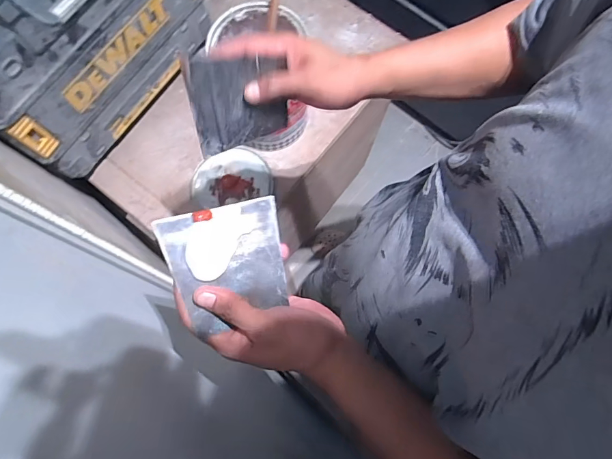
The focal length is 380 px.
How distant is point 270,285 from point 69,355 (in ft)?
0.49

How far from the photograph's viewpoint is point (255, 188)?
2.474 feet

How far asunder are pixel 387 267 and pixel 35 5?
579 millimetres

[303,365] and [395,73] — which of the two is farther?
[395,73]

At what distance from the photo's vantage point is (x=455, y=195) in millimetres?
354

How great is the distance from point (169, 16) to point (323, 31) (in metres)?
0.33

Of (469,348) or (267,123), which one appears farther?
(267,123)

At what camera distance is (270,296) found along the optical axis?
33.0 cm

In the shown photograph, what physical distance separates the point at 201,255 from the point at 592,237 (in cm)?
26.4

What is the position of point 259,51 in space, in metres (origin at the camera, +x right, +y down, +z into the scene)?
(-0.044, -0.168, 0.363)

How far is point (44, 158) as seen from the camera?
62.3cm

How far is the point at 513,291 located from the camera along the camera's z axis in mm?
260

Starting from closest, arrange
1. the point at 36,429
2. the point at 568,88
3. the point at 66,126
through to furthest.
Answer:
the point at 36,429 → the point at 568,88 → the point at 66,126

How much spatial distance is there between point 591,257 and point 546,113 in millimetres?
102

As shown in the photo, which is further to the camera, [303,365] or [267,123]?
[267,123]

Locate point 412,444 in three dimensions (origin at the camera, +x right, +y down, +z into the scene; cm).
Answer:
(8.8, 17.8, 31.8)

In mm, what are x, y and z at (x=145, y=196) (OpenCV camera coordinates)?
(-314, -65, 750)

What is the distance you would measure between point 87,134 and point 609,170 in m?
0.74

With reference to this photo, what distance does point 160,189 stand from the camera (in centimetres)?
75.4

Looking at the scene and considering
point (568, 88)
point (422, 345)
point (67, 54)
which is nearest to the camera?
point (568, 88)

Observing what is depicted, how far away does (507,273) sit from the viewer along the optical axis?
0.887 ft

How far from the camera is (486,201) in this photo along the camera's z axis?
0.989 feet

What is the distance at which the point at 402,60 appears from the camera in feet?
1.31
